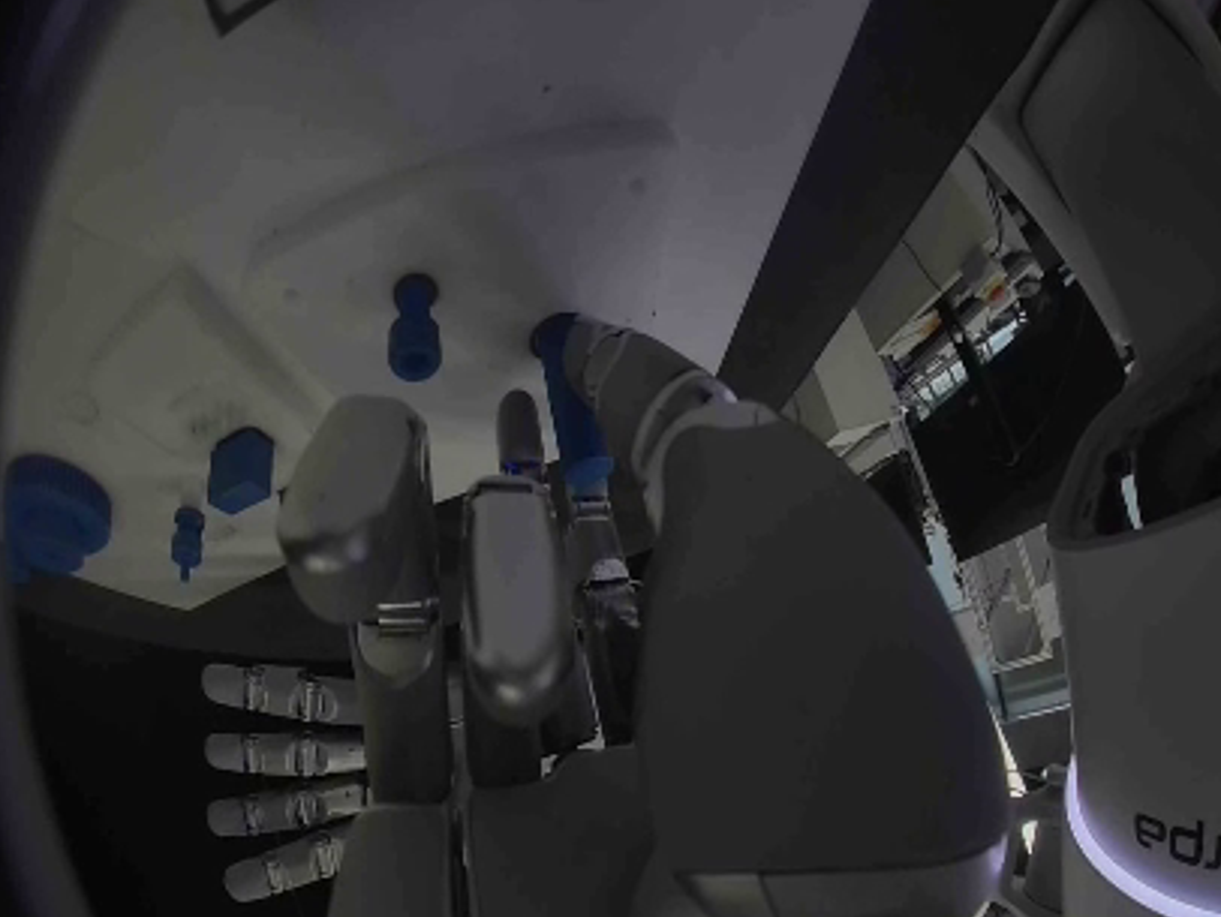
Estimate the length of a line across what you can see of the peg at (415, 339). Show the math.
Physical span ≈ 2.4 cm
Edge pixels: (415, 272), (415, 383)
Apparent span = 383 - 272 = 111 px
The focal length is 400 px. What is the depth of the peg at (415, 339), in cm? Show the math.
Distance from the camera = focal length · physical span / apparent span = 400 · 2.4 / 111 = 8.6 cm
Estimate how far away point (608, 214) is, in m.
0.098
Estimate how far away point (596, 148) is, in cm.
8.0
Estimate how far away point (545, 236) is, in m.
0.095
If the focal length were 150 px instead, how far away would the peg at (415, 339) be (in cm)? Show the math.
Distance from the camera = focal length · physical span / apparent span = 150 · 2.4 / 111 = 3.2 cm
